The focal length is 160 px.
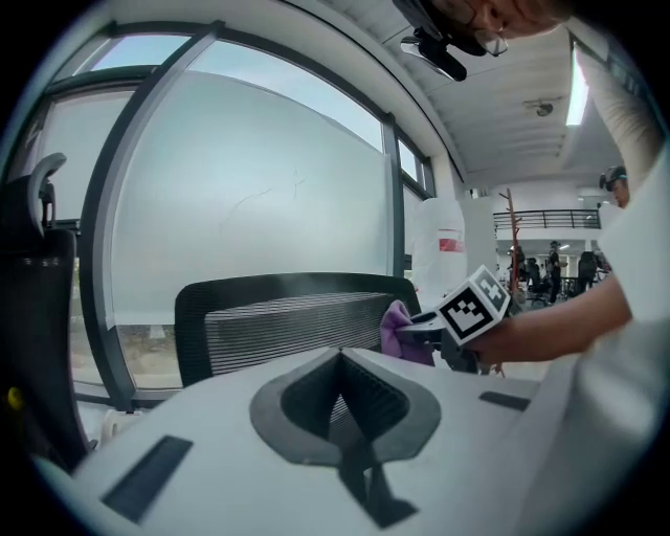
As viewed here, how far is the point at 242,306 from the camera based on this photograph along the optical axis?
0.207 metres

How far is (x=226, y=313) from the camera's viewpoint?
0.191 meters

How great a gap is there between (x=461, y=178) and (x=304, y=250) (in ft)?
10.536

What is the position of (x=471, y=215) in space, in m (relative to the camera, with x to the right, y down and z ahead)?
(1.590, -0.608, 1.452)

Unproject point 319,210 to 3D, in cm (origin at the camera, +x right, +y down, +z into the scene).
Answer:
(-8.7, -31.8, 85.7)

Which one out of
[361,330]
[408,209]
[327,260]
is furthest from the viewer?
[408,209]

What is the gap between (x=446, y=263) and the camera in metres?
0.623

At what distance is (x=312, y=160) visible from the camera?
0.813m

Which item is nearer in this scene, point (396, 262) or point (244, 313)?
point (244, 313)

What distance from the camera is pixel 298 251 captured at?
78.8cm

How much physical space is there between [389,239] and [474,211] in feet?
4.096

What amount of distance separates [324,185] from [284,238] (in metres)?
0.404

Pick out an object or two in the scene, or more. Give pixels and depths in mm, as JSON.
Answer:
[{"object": "cloth", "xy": [391, 333], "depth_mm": 289}]

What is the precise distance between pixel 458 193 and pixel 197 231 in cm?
282.0

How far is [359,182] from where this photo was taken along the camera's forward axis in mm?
1045

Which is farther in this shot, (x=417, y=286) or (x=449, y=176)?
(x=449, y=176)

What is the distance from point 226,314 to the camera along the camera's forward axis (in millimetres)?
191

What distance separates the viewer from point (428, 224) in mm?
657
